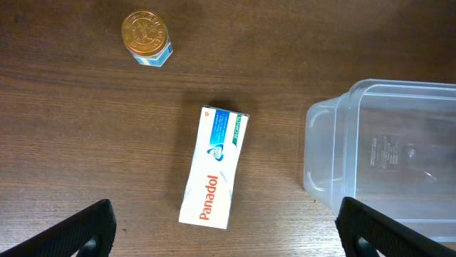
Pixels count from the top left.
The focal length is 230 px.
Actual length of the box at <216, 166>, please.

I make the box at <216, 166> about 11.9 cm.

Tell me the width of the box at <216, 166> in the real world.

Close to 4.5 cm.

Taking depth into account, what's the distance between the box at <216, 166> and the gold lid at <146, 37>?

Straight line: 13.8 cm.

What's the depth to the gold lid at <146, 37>?

I'd say 20.7 cm.

